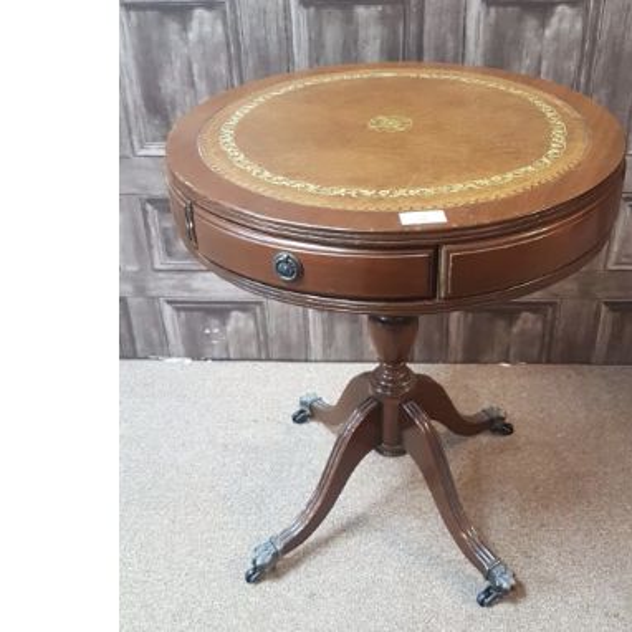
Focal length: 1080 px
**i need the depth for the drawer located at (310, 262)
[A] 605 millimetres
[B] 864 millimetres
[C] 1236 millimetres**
C

